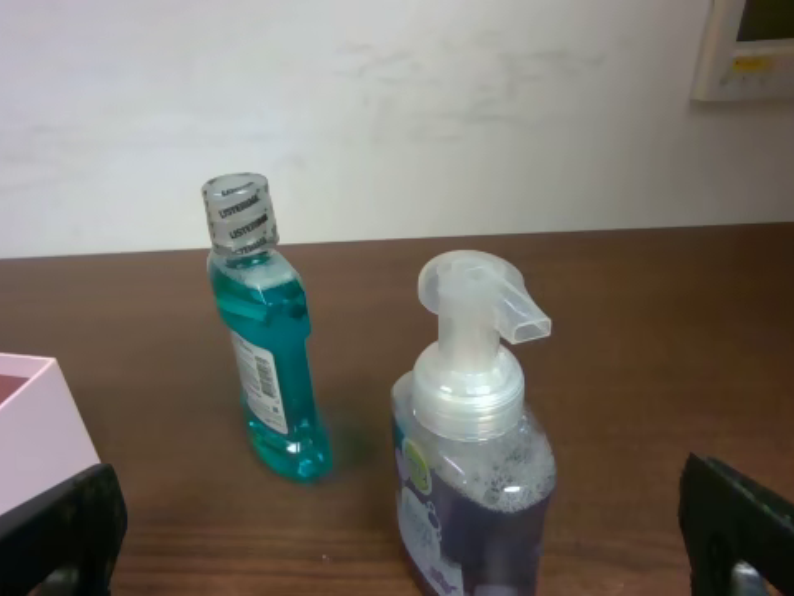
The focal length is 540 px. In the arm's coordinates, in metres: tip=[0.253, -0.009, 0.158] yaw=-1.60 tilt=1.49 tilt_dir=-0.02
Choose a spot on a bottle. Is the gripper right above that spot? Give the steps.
Bottle: at (475, 457)
Where the gripper would land: below the picture
Gap right in the picture ≈ 0.030 m
Gap up in the picture ≈ 0.070 m
Picture right, in the arm's axes = (cos(yaw), sin(yaw)) = (cos(-1.60), sin(-1.60)) = (-0.029, -1.000)
Picture up, in the arm's axes = (-sin(yaw), cos(yaw)) = (1.000, -0.029)
Move = gap right × picture right + gap up × picture up = 0.030 × (-0.029, -1.000) + 0.070 × (1.000, -0.029) = (0.069, -0.032) m
New position = tip + move = (0.253, -0.009) + (0.069, -0.032) = (0.322, -0.041) m
Length of the move = √(0.069² + (-0.032)²) = 0.076 m
Lined up (within 0.02 m)? 0.076 ≥ 0.02, so no
